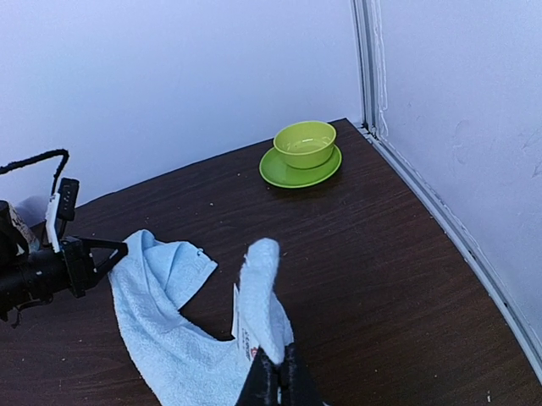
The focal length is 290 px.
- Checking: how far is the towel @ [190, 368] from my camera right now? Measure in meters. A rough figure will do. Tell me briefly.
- The estimated depth of the towel @ [190, 368] from the camera is 0.28 m.
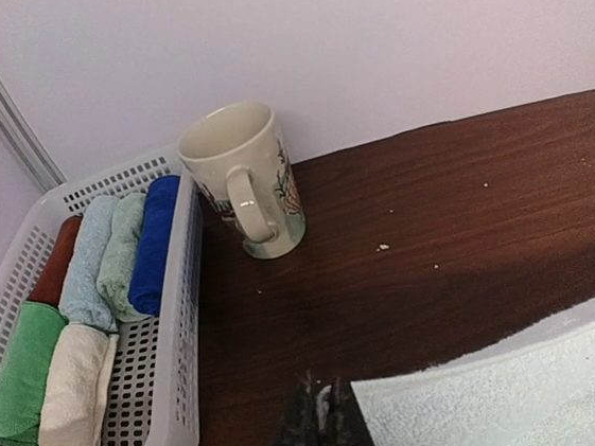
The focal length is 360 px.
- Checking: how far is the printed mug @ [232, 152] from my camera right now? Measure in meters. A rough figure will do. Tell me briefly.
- The estimated depth of the printed mug @ [232, 152] from the camera is 0.26 m.
